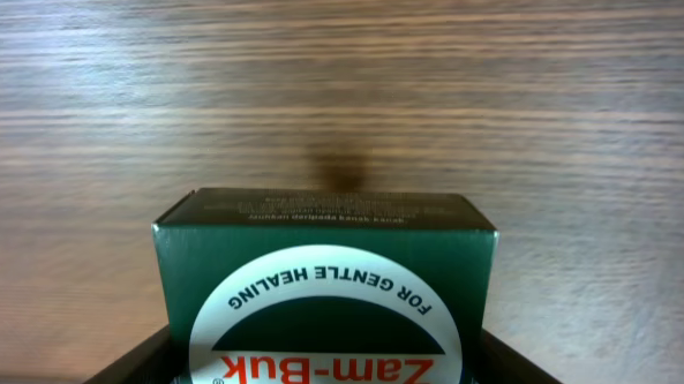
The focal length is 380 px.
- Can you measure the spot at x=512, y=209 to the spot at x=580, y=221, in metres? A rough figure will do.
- Close to 0.02 metres.
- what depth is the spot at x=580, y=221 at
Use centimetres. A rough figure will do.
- It's 13 centimetres away.
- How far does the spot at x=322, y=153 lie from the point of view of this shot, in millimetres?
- 124 millimetres, roughly.
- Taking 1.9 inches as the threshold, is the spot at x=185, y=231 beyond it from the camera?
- Yes.
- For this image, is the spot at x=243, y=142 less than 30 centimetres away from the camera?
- Yes.
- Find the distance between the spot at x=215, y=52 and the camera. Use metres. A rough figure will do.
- I'd estimate 0.12 metres.
